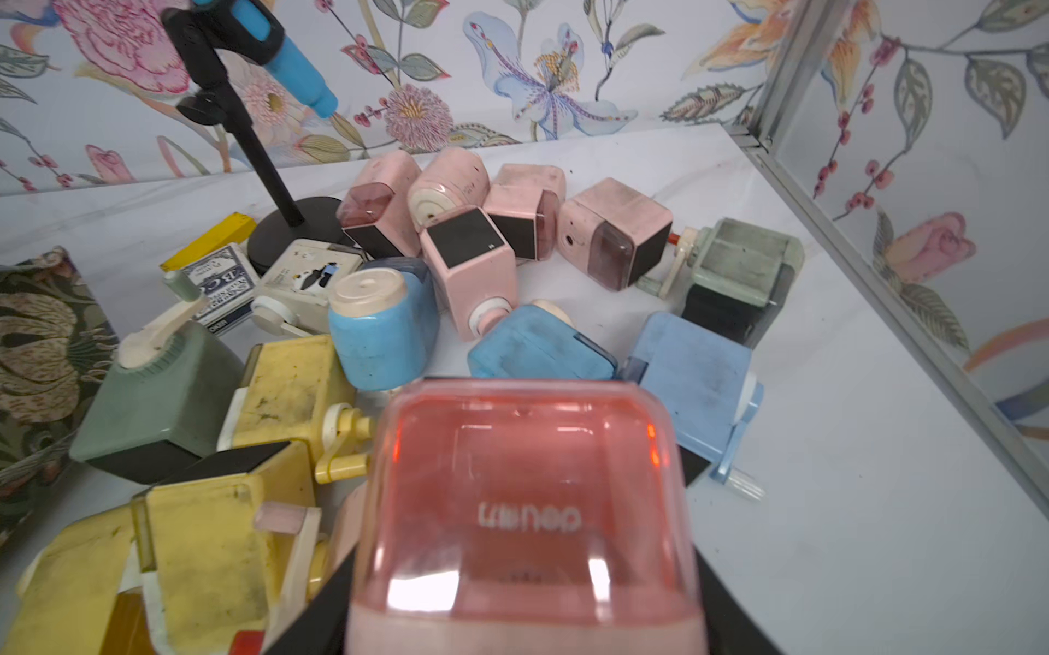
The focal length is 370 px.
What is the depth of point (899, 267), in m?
0.349
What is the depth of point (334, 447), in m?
0.206
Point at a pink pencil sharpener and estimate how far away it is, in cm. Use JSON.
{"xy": [613, 226], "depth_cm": 28.7}
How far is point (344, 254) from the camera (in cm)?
30.5
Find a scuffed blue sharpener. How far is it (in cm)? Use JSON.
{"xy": [686, 364], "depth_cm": 21.4}
